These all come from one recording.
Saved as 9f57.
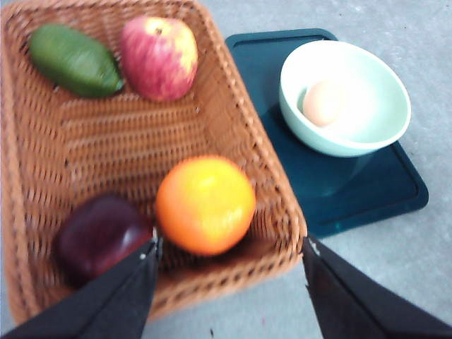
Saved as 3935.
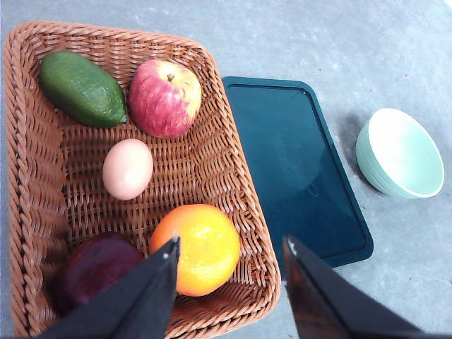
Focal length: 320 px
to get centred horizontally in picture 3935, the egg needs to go right.
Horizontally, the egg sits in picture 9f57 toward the right.
